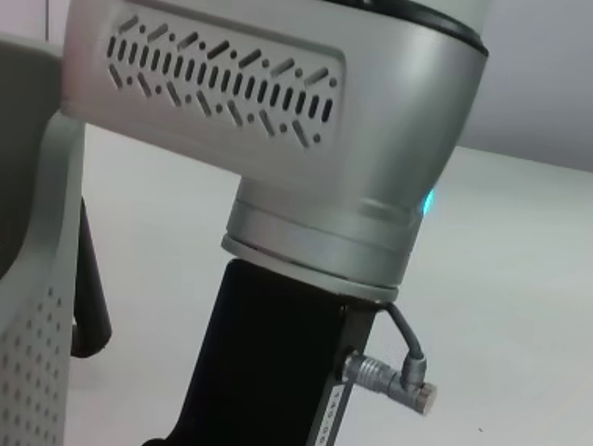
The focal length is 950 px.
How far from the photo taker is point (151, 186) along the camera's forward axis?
0.70m

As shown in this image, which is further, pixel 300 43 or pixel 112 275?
pixel 112 275

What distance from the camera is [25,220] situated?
0.38 meters

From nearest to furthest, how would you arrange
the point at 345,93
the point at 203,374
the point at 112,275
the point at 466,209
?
the point at 345,93 → the point at 203,374 → the point at 112,275 → the point at 466,209

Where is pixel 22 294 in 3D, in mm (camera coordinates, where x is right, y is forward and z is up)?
(-77, 272, -20)

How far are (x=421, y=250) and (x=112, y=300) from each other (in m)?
0.22

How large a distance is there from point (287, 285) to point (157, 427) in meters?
0.26

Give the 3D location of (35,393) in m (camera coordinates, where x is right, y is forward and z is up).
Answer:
(-0.087, 0.323, -0.057)

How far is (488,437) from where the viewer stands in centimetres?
48.9

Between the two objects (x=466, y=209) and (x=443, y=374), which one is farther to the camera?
(x=466, y=209)

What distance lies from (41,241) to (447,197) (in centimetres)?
50.5

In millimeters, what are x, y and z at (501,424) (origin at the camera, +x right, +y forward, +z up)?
(107, 500, -106)

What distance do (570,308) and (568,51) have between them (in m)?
0.30

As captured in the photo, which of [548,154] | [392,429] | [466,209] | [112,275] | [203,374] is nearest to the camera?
[203,374]

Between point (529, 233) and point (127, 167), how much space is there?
0.31m

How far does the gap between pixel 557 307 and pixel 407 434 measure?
18.6cm

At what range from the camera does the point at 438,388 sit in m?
0.52

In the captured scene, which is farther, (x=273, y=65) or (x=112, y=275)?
(x=112, y=275)

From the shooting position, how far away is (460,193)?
0.76m

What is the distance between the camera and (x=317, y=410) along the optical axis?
224 mm

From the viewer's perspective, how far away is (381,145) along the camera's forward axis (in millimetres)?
203

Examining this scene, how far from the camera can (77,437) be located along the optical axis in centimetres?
44.9

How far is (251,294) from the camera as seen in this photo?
0.745ft
